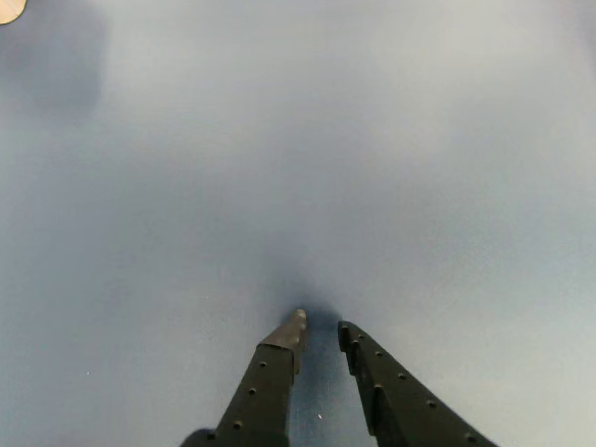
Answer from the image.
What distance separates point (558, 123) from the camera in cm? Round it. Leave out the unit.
14

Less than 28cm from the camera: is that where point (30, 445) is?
yes

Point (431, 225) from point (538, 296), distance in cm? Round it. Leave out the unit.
6

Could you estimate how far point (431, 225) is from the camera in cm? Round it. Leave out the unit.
13

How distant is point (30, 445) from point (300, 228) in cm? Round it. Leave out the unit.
18

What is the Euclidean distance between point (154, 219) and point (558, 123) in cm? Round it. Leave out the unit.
22

